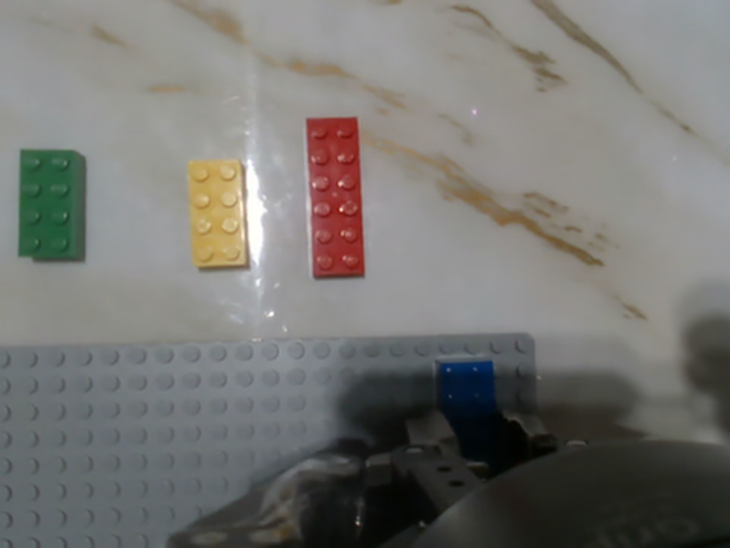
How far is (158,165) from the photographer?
21.3 cm

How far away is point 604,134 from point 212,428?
0.508ft

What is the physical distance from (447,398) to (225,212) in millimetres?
87

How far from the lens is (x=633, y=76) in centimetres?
22.6

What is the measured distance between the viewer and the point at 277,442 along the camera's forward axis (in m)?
0.210

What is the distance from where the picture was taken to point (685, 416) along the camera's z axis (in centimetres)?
22.2

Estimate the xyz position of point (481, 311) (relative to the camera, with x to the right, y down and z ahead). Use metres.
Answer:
(0.037, 0.012, 0.219)

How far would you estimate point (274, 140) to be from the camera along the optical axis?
0.216 m

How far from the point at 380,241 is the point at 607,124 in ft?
0.271

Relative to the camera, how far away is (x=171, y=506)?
20.6cm

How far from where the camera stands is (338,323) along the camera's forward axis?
215 mm

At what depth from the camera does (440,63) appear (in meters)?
0.221

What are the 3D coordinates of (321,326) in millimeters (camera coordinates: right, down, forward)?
(-14, 16, 214)

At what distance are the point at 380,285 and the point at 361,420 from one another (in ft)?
0.139

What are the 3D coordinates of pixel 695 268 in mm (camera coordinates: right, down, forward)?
(106, -2, 225)

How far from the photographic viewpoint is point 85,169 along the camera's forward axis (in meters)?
0.211

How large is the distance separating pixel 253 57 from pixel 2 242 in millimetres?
96

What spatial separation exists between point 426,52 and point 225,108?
66mm
